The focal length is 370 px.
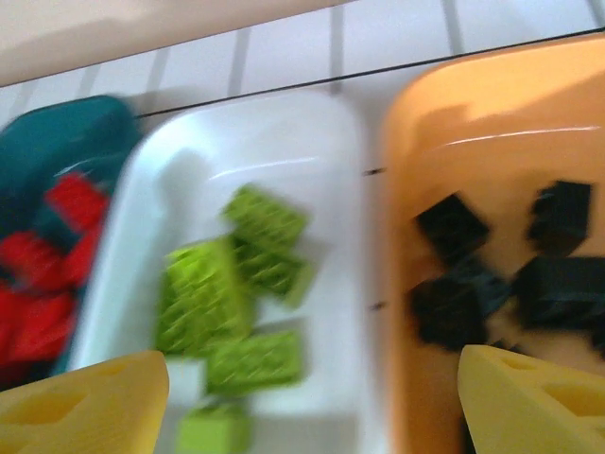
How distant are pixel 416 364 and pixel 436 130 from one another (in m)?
0.150

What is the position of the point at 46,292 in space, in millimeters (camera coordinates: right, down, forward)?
(-198, 48, 286)

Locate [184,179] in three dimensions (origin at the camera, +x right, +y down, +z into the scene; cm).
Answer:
(-9.2, -4.1, 29.4)

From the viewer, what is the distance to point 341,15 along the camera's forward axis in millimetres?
356

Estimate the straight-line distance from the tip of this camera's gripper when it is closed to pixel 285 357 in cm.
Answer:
13.8

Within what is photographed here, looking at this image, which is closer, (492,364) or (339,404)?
(492,364)

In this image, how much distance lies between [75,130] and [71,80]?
0.531ft

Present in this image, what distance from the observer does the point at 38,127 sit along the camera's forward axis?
1.077ft

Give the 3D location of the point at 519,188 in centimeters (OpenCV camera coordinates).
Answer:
(13.9, -2.7, 23.6)

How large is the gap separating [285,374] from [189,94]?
0.944 feet

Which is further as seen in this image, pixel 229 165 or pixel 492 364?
pixel 229 165

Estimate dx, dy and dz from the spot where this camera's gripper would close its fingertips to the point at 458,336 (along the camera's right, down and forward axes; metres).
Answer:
(0.079, 0.020, 0.099)

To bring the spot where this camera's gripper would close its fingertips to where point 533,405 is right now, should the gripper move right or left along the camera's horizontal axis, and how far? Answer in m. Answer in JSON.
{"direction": "right", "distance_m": 0.038}

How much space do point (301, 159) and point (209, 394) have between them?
0.176 m

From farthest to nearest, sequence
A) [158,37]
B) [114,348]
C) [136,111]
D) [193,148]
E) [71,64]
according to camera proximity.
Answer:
[71,64], [158,37], [136,111], [193,148], [114,348]

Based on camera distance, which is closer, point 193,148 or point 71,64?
point 193,148

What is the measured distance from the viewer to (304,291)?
24.4 centimetres

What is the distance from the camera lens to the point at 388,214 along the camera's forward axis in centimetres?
18.7

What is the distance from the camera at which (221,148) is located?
288 mm

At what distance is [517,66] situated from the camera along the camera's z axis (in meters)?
0.211

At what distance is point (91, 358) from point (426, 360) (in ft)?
0.620

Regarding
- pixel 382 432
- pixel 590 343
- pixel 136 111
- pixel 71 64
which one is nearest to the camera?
pixel 382 432

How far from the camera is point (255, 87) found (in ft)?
1.145

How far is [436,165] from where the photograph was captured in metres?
0.257

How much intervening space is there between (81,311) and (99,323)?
0.013m

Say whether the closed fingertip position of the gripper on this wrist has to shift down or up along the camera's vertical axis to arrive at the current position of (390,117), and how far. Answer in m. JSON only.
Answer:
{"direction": "up", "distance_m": 0.099}

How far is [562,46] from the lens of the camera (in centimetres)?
20.0
